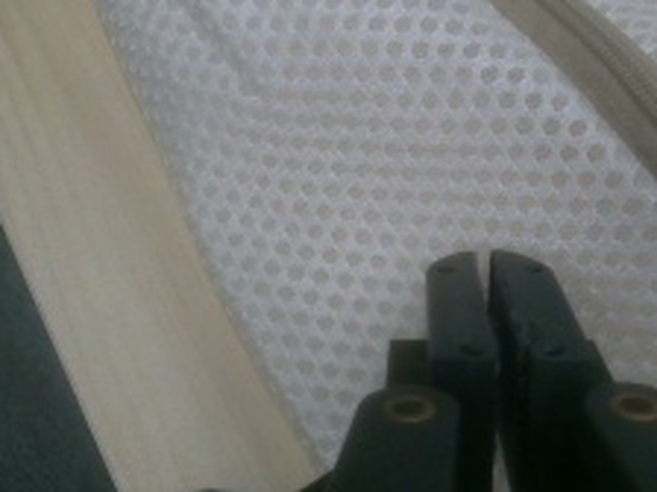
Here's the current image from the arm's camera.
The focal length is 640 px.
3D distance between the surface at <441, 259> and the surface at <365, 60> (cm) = 3.2
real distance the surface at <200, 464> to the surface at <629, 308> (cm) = 7.4
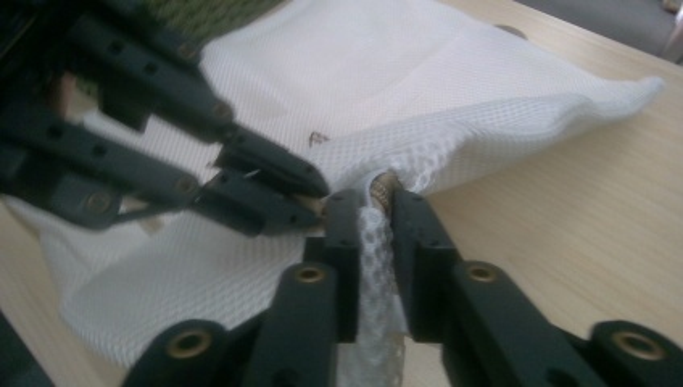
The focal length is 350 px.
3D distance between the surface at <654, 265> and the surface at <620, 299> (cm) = 4.5
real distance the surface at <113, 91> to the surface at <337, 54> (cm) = 28.6
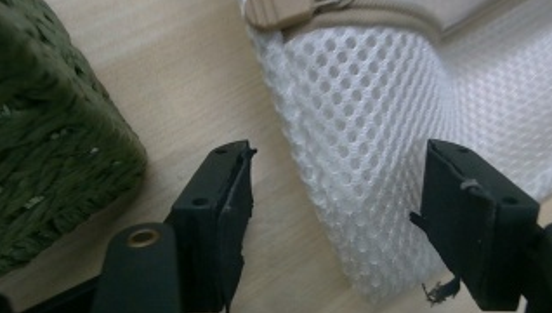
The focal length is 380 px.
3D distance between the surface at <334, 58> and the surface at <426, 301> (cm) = 7.8
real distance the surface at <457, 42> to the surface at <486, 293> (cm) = 9.1
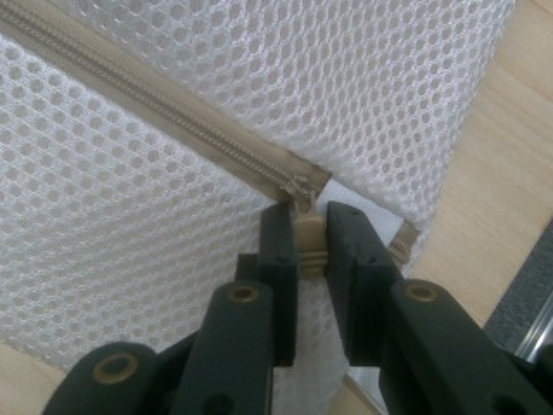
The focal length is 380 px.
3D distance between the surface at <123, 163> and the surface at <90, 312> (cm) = 4.7
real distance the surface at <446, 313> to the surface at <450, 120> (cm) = 8.2
